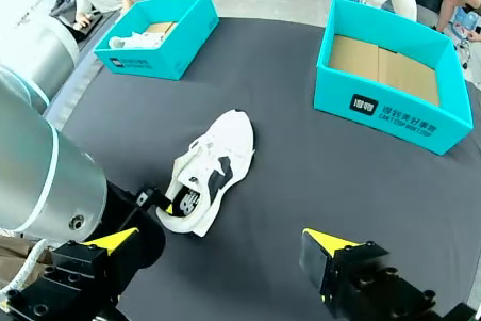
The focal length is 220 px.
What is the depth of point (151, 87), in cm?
67.5
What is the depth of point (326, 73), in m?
0.371
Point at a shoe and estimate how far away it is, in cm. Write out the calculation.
Position in the image: (218, 160)
Endpoints: (169, 228), (246, 116)
Size in the image = √((246 − 169)² + (228 − 116)²) = 136 px
Real size ≈ 28.1 cm
Depth = focal length × real size / size in the image = 220 × 28.1 / 136 = 45.5 cm
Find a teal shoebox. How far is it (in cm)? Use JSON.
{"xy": [381, 59], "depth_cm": 47.8}
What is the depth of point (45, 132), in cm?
12.9
